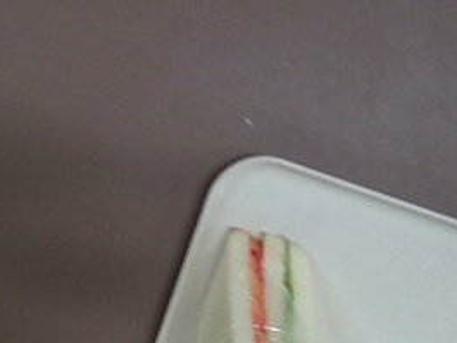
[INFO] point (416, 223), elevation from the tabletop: 0 mm
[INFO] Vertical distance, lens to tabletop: 398 mm
